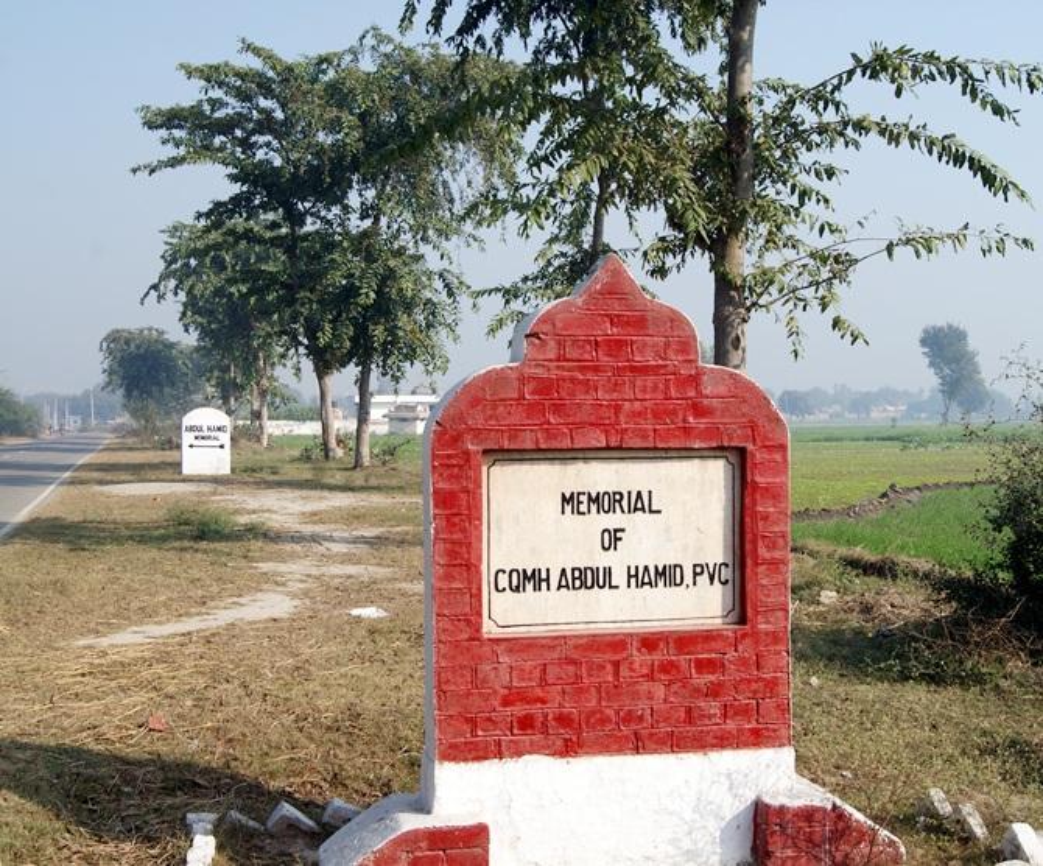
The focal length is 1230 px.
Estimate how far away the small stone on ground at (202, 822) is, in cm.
525.8
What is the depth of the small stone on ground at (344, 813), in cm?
547.3
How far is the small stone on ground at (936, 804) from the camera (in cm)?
539.5
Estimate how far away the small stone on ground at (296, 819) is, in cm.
531.6
